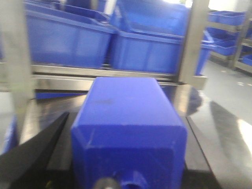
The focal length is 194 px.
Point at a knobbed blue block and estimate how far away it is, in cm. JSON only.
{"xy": [125, 134], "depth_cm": 7.2}
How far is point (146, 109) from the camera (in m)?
0.084
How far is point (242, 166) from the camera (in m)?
0.423
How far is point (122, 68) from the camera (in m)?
0.787
